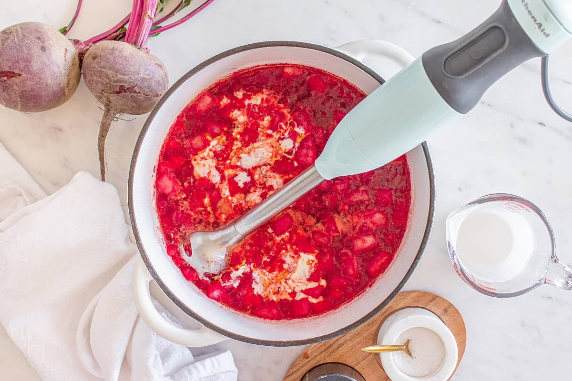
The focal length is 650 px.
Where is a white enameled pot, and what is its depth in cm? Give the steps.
Pixel: (188, 291)
Edge pixels: (183, 344), (366, 40)
Span in the image = √((366 - 183)² + (344 - 40)²) = 355 px
Real span ≈ 32.5 cm
Depth = focal length × real span / span in the image = 650 × 32.5 / 355 = 59.5 cm
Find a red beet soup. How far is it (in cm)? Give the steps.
Pixel: (258, 165)
Edge pixels: (206, 89), (352, 297)
Span in the image = √((352 - 206)² + (297 - 89)²) = 254 px
Real span ≈ 24.2 cm
Depth = focal length × real span / span in the image = 650 × 24.2 / 254 = 61.9 cm
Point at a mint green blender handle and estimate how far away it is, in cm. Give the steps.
Pixel: (385, 125)
Edge pixels: (320, 173), (434, 88)
Span in the image = √((434 - 320)² + (173 - 88)²) = 142 px
Real span ≈ 10.2 cm
Depth = focal length × real span / span in the image = 650 × 10.2 / 142 = 46.7 cm
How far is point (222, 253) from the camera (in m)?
0.615
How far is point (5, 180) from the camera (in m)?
0.662
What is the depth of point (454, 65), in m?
0.428
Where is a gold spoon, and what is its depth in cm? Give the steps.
Pixel: (388, 348)
Edge pixels: (361, 349), (408, 348)
Span in the image = √((408 - 361)² + (349 - 348)²) = 47 px
Real span ≈ 4.4 cm
Depth = focal length × real span / span in the image = 650 × 4.4 / 47 = 60.9 cm
